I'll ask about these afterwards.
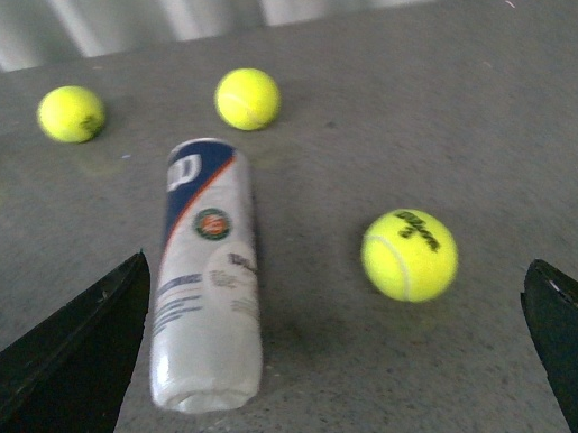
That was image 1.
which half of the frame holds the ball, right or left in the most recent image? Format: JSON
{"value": "right"}

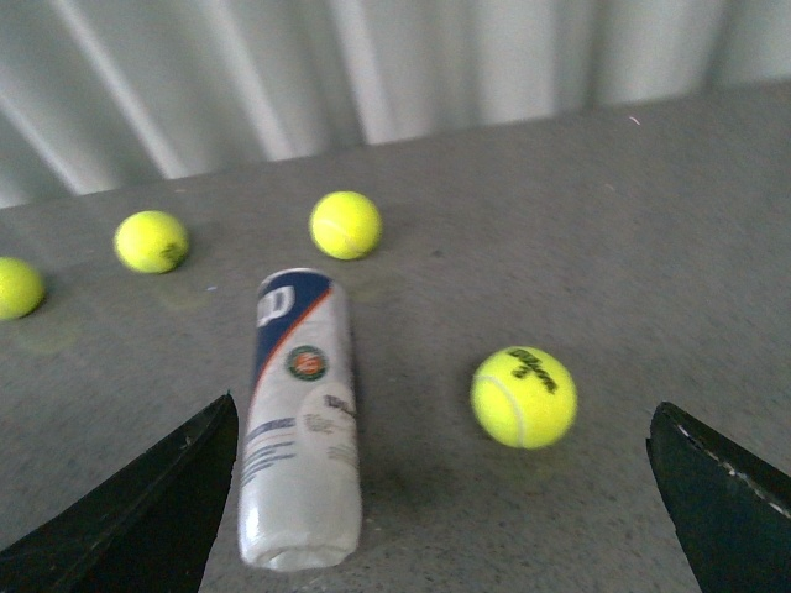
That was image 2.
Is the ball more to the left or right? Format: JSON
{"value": "right"}

